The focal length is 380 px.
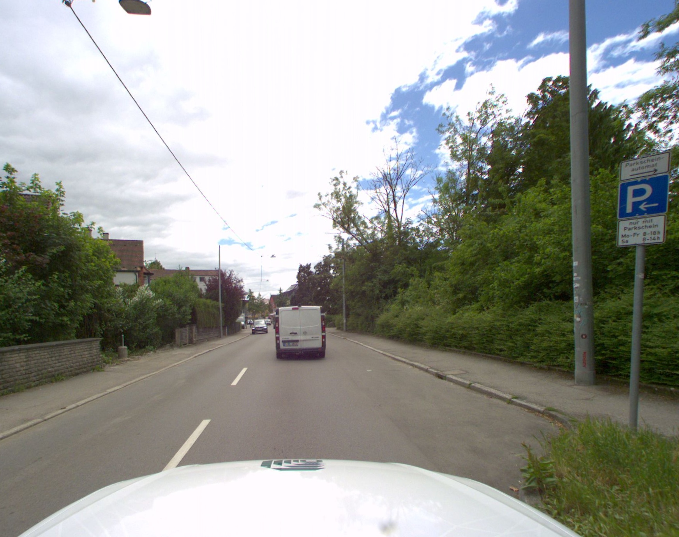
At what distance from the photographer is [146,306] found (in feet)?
59.6

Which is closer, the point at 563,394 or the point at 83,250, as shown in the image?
the point at 563,394

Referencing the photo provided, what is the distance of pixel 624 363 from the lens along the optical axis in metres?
7.63

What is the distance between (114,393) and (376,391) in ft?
19.5

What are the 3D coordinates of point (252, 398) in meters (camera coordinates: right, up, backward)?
(-1.72, -2.51, -6.98)

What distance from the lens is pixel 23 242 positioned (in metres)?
9.76

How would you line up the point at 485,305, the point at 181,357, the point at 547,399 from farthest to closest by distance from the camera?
1. the point at 181,357
2. the point at 485,305
3. the point at 547,399

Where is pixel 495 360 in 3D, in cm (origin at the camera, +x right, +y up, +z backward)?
(438, -263, -1130)

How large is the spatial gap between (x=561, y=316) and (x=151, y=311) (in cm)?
1820

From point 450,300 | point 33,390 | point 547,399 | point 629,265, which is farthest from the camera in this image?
point 450,300

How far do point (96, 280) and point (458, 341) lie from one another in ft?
45.0

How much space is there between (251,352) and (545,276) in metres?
11.5

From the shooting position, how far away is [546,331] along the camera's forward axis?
30.9ft

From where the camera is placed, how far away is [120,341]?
17.2 meters

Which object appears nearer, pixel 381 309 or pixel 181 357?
pixel 181 357

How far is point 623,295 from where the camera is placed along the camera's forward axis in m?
8.06

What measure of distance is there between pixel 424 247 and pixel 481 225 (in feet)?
37.8

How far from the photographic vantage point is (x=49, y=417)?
570cm

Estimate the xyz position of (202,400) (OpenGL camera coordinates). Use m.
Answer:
(-2.71, -2.56, -6.89)

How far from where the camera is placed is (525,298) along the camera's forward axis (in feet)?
39.0

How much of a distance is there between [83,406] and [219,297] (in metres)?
30.8

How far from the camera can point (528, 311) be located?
10356mm

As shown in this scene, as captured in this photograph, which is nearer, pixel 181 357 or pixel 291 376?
pixel 291 376
